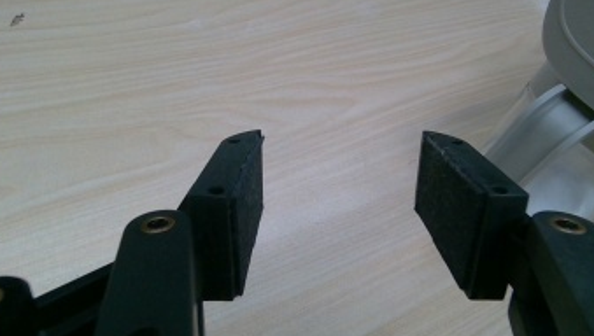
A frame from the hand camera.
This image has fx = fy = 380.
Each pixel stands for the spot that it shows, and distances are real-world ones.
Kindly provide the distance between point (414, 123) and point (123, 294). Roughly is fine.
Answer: Around 23 centimetres.
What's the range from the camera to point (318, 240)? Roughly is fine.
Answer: Close to 19 centimetres.
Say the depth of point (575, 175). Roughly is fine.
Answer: Close to 17 centimetres.
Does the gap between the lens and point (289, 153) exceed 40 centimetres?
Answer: Nope.
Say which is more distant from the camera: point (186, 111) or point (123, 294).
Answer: Looks like point (186, 111).
